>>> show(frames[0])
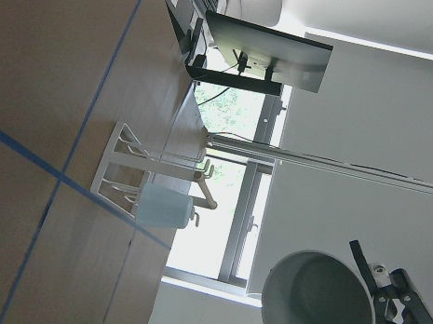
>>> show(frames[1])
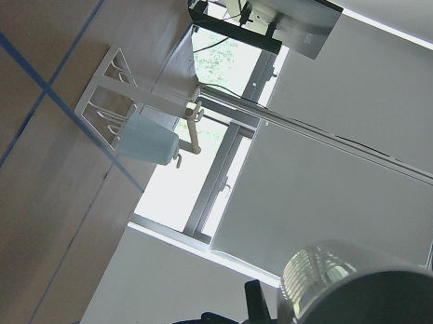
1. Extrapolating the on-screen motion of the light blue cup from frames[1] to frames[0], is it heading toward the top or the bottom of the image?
the bottom
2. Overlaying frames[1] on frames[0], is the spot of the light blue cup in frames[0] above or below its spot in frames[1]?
below
